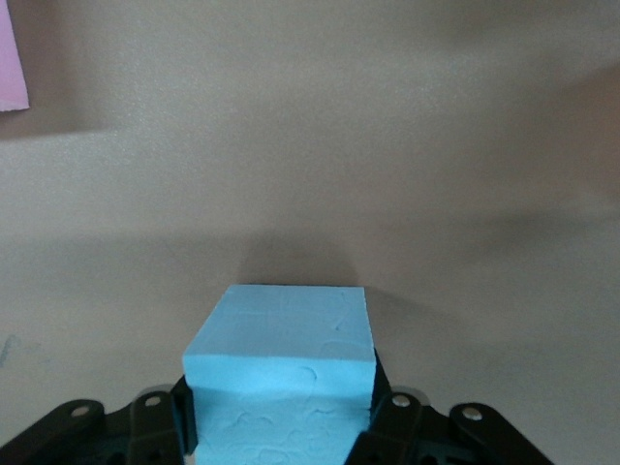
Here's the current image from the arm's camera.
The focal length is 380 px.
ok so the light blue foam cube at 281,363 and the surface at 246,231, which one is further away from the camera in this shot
The surface at 246,231.

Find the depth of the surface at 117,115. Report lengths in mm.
About 162 millimetres.

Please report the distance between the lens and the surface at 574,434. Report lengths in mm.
About 178 millimetres.

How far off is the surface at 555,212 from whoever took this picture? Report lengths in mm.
About 160 millimetres.

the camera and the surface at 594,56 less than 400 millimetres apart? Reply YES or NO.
YES.

